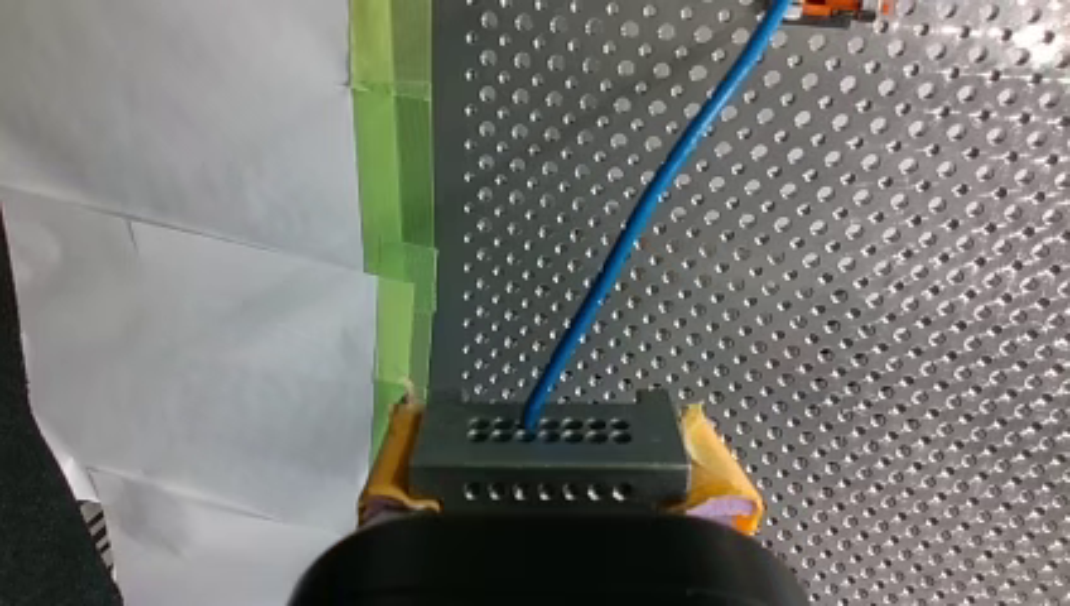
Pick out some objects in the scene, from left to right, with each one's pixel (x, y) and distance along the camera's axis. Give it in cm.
white paper sheet: [172, 549], 68.6 cm
white paper sheet: [233, 119], 49.0 cm
white paper sheet: [235, 377], 58.3 cm
green tape: [389, 39], 44.8 cm

